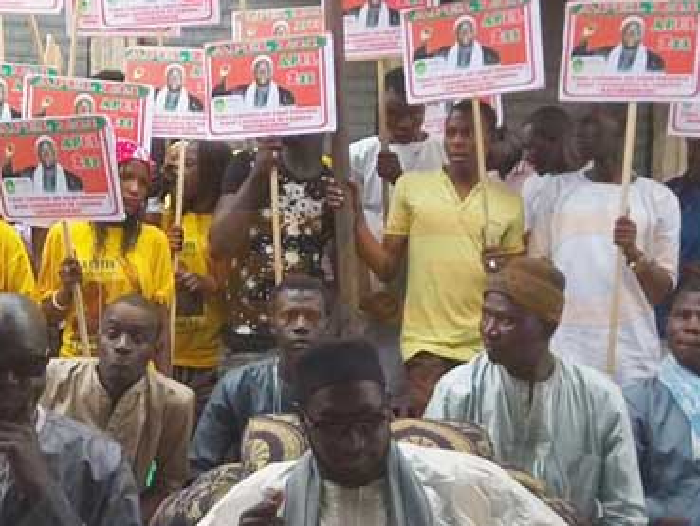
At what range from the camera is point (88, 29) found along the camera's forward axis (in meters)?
8.27

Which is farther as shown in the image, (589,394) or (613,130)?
(613,130)

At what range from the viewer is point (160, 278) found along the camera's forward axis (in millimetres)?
6717

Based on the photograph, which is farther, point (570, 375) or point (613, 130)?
point (613, 130)

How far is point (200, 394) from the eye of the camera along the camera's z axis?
7045 millimetres

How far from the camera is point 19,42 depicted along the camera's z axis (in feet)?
39.7

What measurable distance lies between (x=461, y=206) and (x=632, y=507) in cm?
185

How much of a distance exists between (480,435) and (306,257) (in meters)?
1.99

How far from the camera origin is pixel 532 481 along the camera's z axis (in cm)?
493

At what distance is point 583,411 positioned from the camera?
5.63 metres

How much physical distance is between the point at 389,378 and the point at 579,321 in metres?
0.88

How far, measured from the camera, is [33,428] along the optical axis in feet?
13.7

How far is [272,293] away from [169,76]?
1.29m

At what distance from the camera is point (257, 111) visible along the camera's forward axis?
7.00m

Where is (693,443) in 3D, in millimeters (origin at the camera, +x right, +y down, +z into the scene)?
(1221, 642, 6014)

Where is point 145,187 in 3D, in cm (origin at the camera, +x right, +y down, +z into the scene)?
(-85, -31, 685)

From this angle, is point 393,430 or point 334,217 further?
point 334,217

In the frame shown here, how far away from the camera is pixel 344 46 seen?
7.52 metres

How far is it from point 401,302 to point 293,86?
3.62 feet

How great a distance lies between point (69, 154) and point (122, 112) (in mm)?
597

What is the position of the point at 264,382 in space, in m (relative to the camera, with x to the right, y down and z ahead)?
(-0.31, 0.43, 5.98)
